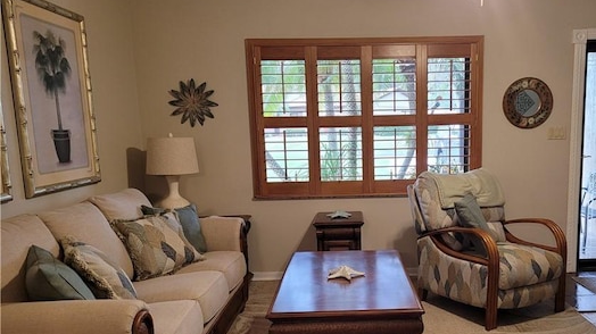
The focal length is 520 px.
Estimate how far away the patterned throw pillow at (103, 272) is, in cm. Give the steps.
Endpoints: (67, 237), (122, 299)
Physical size ≈ 37.4 cm
Size in the image = √((122 − 67)² + (299 − 237)²) = 83 px
Distance from the camera = focal length × physical size / size in the image = 520 × 37.4 / 83 = 234.3 cm
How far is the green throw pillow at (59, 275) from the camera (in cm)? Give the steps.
Endpoints: (25, 293), (93, 293)
Physical size ≈ 27.5 cm
Size in the image = 93 − 25 = 68 px
Distance from the camera = focal length × physical size / size in the image = 520 × 27.5 / 68 = 210.3 cm
